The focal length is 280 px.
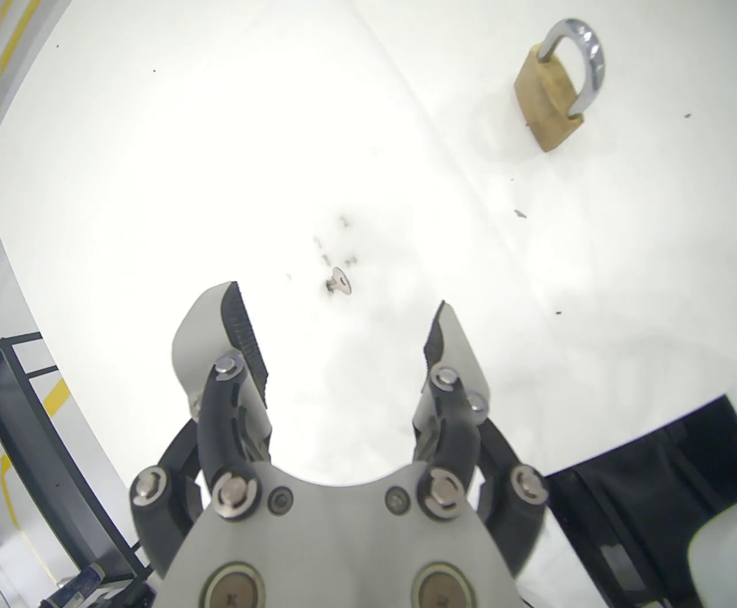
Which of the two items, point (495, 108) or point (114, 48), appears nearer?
point (495, 108)

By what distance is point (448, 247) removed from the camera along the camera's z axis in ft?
0.575

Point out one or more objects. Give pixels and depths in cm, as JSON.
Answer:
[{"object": "padlock", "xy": [556, 98], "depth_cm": 12.4}, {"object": "small metal fastener", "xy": [338, 282], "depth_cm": 19.7}]

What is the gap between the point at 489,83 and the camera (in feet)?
0.511

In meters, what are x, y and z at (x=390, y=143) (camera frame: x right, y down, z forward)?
(0.027, -0.106, 0.175)

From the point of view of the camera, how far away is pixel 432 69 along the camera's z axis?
16.3 centimetres

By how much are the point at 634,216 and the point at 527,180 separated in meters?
0.063

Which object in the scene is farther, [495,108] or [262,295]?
[262,295]

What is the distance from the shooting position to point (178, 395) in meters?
0.258

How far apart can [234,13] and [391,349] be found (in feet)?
0.909

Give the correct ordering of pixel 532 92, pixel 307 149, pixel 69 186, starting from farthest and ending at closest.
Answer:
pixel 69 186
pixel 307 149
pixel 532 92

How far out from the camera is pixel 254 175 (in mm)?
204

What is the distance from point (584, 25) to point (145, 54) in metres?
0.314

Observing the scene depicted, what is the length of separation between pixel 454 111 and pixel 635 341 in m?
0.177

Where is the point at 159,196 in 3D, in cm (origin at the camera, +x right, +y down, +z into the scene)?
(-16.3, -9.6, 23.1)

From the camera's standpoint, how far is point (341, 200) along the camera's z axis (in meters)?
0.189

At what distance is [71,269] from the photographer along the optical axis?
27.7 centimetres

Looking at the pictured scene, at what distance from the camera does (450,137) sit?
166mm
